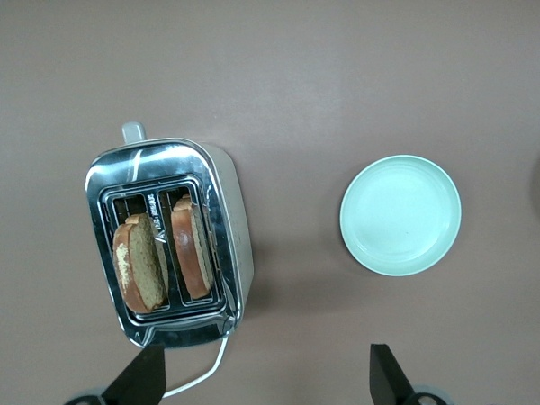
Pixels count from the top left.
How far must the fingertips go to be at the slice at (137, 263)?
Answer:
25.5 centimeters
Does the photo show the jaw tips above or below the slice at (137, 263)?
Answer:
below
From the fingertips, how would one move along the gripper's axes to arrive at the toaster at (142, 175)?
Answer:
15.4 centimeters left, 9.1 centimeters up, 22.9 centimeters forward
